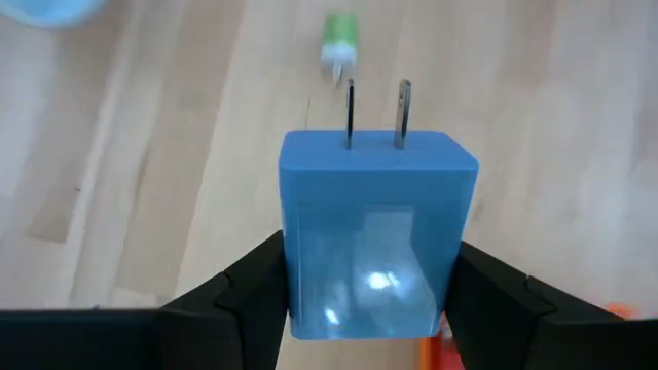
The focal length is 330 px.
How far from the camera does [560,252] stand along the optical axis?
292 mm

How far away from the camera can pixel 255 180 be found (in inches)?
10.96

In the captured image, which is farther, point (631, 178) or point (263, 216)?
point (631, 178)

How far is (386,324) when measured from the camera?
9.2cm

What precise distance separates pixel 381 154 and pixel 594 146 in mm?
321

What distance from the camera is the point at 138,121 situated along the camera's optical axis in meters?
0.275

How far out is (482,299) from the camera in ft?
0.246

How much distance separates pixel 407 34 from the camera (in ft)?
0.976

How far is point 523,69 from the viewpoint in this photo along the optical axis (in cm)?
30.3

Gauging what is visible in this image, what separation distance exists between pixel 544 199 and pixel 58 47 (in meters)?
0.438

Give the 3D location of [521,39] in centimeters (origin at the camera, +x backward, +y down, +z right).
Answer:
(-30.5, -13.8, 17.5)

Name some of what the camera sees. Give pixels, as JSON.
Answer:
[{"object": "prongs", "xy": [350, 113]}]

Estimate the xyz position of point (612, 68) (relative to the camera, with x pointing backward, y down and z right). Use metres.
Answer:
(-0.309, -0.113, 0.263)

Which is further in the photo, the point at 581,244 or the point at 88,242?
the point at 581,244

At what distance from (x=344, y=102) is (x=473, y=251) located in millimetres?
221

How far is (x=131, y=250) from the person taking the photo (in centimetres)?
26.7

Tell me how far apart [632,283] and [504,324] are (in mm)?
331

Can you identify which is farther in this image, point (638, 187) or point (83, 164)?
point (638, 187)
